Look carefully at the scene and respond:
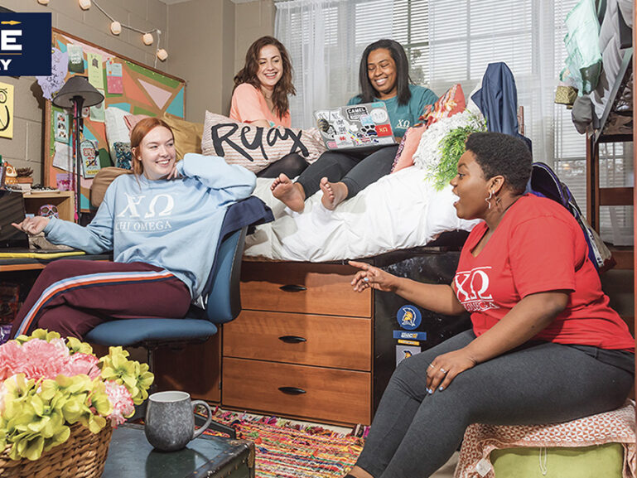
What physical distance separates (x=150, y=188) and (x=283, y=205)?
1.79 ft

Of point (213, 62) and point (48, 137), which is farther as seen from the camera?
point (213, 62)

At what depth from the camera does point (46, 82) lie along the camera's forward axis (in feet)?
9.19

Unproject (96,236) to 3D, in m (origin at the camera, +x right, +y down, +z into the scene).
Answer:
(-0.87, -0.01, 2.19)

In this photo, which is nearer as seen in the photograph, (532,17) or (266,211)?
(266,211)

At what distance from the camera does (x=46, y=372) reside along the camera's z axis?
85 cm

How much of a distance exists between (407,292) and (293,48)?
2.62m

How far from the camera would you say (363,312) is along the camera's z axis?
2.28m

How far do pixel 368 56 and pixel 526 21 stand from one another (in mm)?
1108

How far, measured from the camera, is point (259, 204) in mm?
2107

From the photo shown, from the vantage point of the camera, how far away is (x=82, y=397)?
2.52ft

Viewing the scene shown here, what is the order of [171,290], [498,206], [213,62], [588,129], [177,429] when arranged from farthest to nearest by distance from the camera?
[213,62], [588,129], [171,290], [498,206], [177,429]

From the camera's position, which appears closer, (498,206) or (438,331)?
(498,206)

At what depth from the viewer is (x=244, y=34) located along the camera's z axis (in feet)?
13.1

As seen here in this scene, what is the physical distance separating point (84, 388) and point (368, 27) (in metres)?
3.36

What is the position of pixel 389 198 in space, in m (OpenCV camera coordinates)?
(0.28, -0.16, 2.20)

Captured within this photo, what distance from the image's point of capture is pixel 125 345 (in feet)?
5.82

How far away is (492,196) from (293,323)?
1163mm

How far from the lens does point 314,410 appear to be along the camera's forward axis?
2.32 meters

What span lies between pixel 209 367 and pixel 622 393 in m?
1.69

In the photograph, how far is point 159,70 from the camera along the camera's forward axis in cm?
377

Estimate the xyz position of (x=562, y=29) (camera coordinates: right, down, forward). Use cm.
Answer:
(136, -117, 320)

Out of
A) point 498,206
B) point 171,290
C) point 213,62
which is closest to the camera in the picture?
point 498,206
